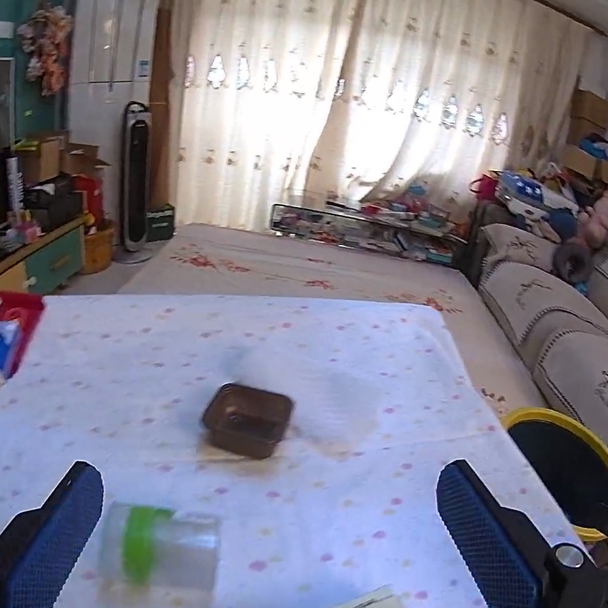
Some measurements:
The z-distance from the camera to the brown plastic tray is 35.7 cm.
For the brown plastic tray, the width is 6.9 cm.
